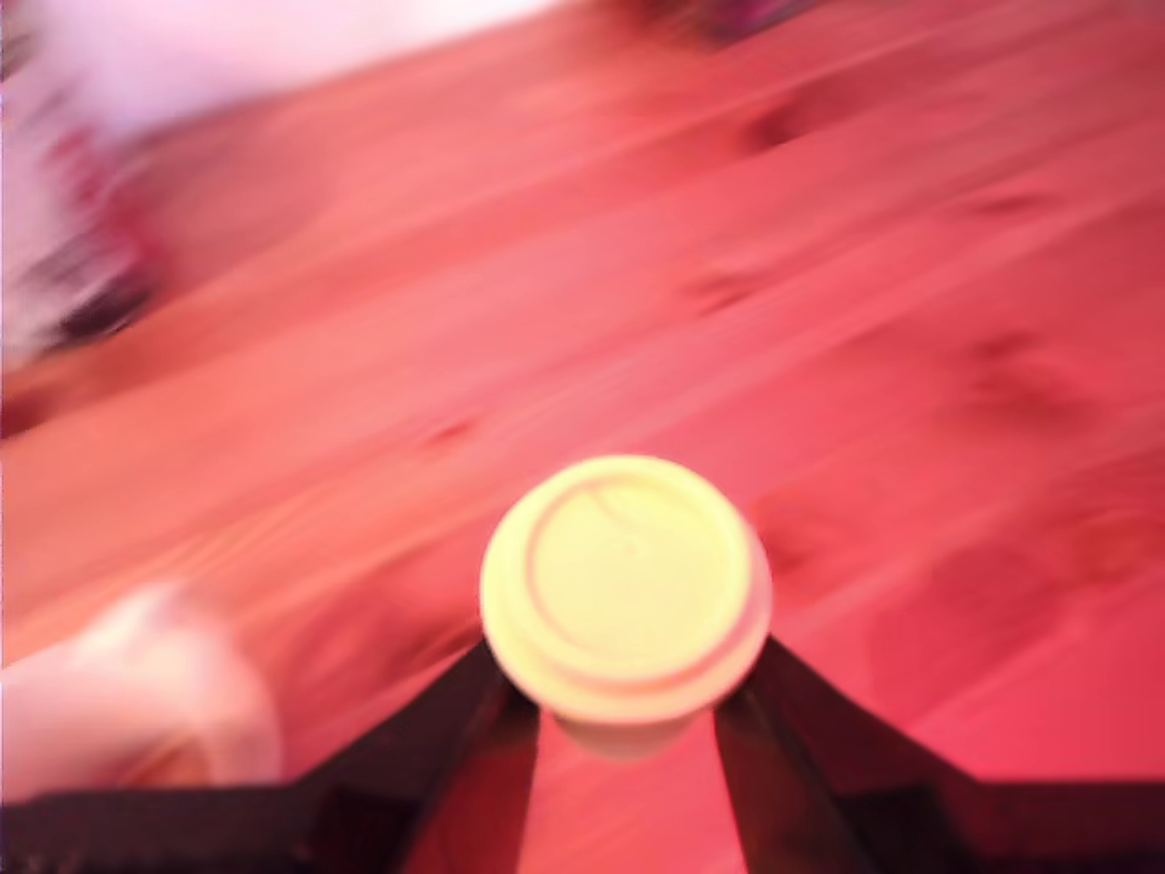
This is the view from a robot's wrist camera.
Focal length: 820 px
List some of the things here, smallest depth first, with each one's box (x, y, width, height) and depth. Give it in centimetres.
- white cup: [481, 457, 291, 300], 9.9 cm
- white red container: [2, 0, 153, 370], 35.4 cm

